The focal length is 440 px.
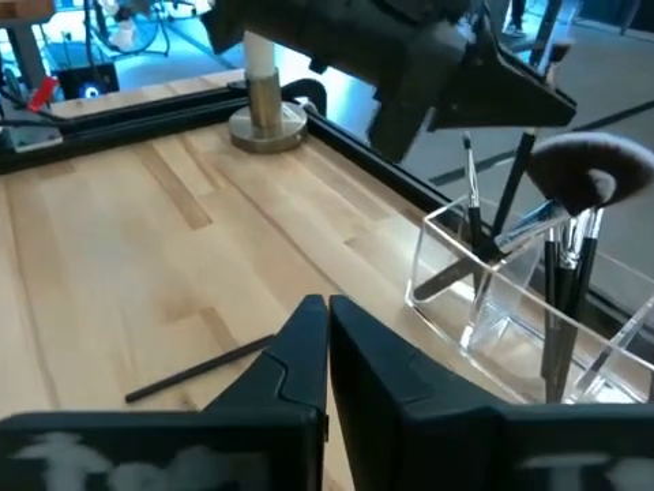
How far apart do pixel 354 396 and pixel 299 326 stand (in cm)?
1.6

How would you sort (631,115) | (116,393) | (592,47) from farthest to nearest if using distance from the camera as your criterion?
(592,47) → (631,115) → (116,393)

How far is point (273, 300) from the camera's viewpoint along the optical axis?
342mm

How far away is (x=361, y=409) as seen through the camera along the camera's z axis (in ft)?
0.257

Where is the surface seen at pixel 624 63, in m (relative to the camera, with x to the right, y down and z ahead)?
(2.299, -1.410, 3.588)

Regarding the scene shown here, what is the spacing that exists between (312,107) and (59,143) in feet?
1.046

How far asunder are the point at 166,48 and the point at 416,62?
373.1cm

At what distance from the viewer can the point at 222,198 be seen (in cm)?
44.4

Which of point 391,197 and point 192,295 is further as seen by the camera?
point 391,197

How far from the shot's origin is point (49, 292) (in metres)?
0.331

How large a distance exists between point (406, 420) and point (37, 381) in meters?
0.298

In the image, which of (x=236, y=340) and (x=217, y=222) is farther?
(x=217, y=222)

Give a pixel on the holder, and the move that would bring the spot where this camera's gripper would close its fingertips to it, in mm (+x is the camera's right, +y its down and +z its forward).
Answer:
[540, 314], offset (130, 25, 176)

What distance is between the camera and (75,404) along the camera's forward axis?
0.262 m

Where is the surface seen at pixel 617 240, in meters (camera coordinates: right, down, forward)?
(1.150, -0.019, 1.843)

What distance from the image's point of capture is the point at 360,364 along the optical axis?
7.8 cm

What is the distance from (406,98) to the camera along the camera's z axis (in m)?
0.195

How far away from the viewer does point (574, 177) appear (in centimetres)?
28.5
